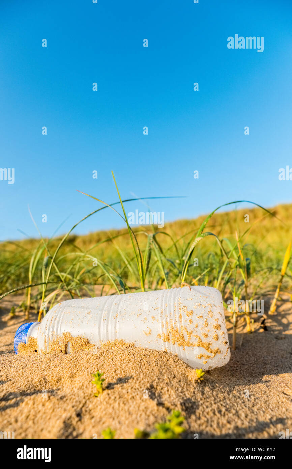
Length of the straight line joining the white plastic bottle @ (x=144, y=324) and the blue bottle cap @ (x=21, y=335)? Tell me briefly.
Answer:
Close to 154mm.
